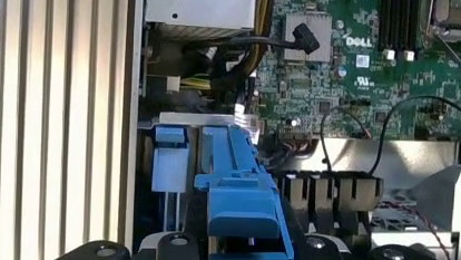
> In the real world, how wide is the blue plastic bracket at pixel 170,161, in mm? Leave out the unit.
21
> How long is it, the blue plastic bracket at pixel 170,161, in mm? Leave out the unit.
39
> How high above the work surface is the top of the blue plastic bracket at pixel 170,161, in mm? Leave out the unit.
164
